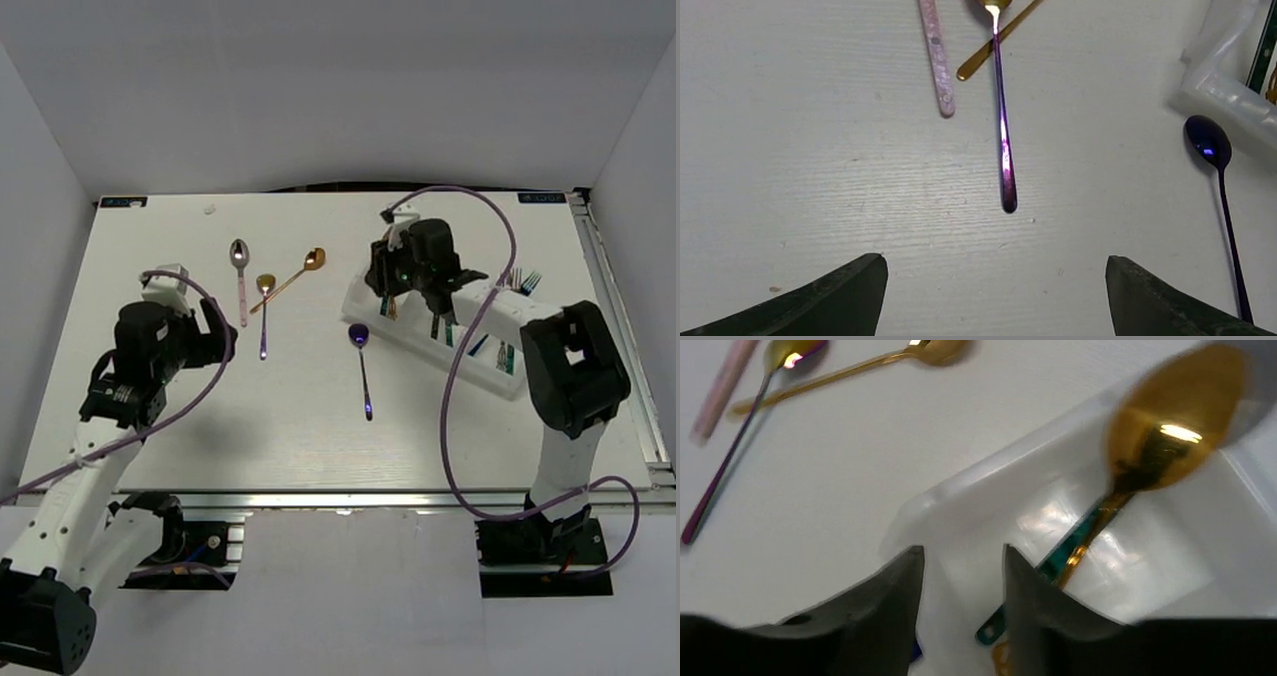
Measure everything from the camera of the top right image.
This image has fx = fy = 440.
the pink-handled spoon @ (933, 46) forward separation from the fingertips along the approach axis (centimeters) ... 22.7
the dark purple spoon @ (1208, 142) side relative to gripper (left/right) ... right
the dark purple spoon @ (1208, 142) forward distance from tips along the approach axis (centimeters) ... 20.9
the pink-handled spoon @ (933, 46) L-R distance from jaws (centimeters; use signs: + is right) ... -5.5
